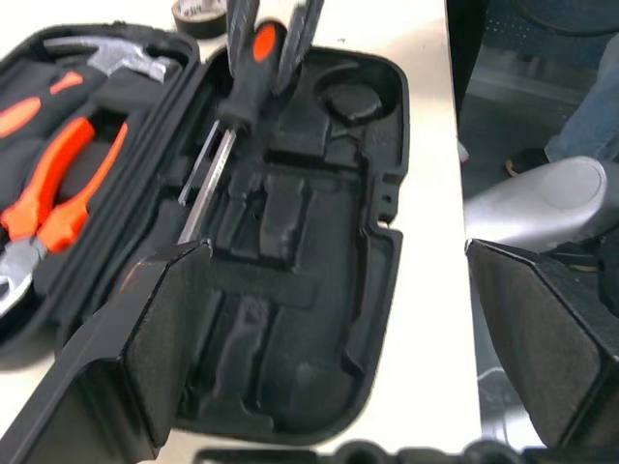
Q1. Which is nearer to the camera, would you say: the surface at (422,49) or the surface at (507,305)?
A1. surface at (507,305)

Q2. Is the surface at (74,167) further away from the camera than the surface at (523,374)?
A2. Yep

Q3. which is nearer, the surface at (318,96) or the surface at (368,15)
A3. surface at (318,96)

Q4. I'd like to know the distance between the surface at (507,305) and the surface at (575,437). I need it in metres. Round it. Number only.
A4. 0.03

